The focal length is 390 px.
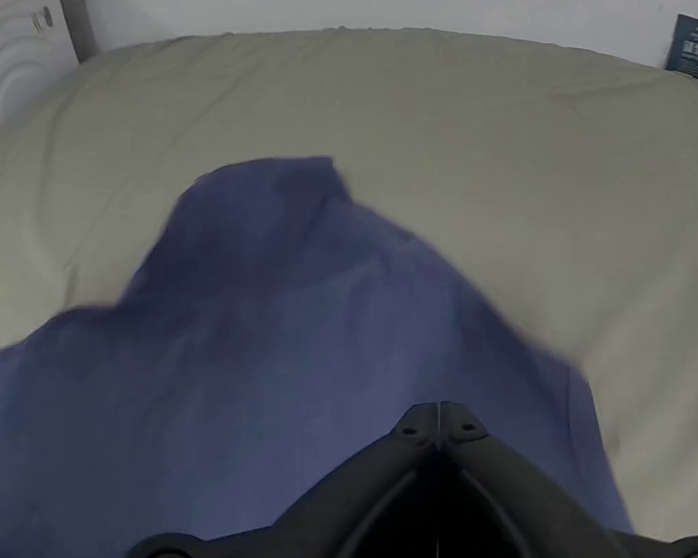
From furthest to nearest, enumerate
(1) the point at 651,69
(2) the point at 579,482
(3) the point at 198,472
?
1. (1) the point at 651,69
2. (3) the point at 198,472
3. (2) the point at 579,482

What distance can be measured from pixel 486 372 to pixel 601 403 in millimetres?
76

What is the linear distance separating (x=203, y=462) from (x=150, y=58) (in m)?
0.957

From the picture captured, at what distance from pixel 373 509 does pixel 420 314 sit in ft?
0.618

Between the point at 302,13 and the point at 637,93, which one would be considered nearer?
the point at 637,93

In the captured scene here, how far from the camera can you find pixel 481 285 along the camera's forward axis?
26.6cm

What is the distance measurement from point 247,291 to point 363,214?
112 millimetres

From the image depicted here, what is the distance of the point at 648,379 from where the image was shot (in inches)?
7.70

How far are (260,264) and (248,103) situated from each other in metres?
0.326

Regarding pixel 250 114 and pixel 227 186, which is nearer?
pixel 227 186

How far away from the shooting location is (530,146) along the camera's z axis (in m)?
0.367

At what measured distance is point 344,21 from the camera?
82.5cm

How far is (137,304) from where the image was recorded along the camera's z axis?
295 mm

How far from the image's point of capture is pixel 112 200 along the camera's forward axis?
0.403 metres

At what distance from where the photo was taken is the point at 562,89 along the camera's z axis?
0.453m

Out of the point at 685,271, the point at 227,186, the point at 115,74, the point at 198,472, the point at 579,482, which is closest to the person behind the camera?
the point at 579,482

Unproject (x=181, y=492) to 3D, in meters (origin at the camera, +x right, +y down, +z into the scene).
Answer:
(-0.105, 0.126, 0.203)

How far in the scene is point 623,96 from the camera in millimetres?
431

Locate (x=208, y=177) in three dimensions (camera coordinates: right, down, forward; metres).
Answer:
(-0.151, -0.102, 0.392)

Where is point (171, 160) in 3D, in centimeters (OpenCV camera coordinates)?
(-22.2, -13.6, 43.9)

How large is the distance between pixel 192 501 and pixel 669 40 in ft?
3.535

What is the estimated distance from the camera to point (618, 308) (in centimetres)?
23.2

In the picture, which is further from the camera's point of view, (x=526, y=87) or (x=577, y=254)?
(x=526, y=87)
